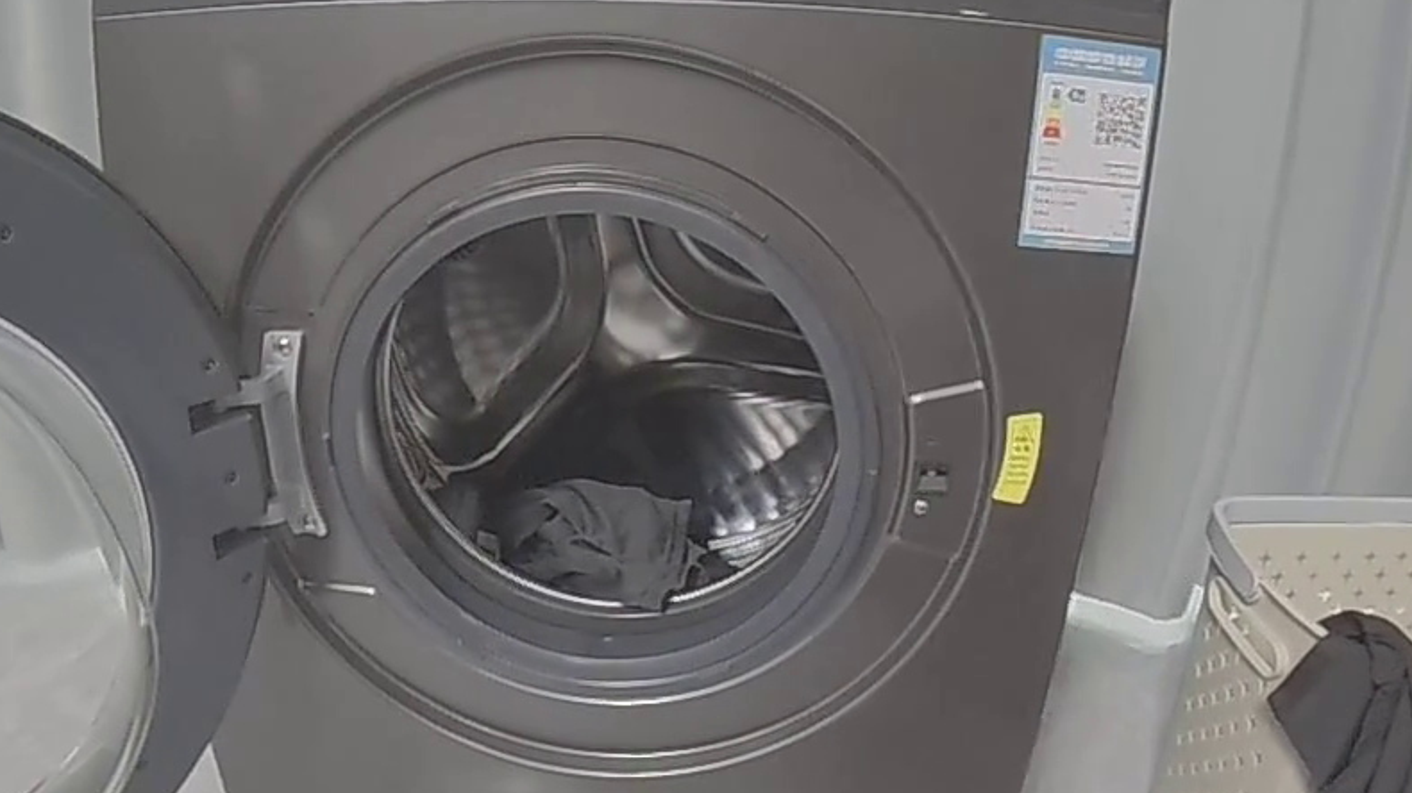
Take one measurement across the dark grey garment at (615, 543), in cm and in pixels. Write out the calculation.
Physical size ~ 17.1 cm
Opposite edges: (496, 518), (697, 561)
Apparent size = sqrt((697 - 496)**2 + (561 - 518)**2) = 206 px
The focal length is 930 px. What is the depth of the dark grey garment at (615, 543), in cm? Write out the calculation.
Depth = focal length * physical size / apparent size = 930 * 17.1 / 206 = 77.2 cm
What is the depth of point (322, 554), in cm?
57.0
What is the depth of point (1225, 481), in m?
1.176
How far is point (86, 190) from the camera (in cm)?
39.6
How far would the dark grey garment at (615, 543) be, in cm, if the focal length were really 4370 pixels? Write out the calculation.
Depth = focal length * physical size / apparent size = 4370 * 17.1 / 206 = 362.8 cm
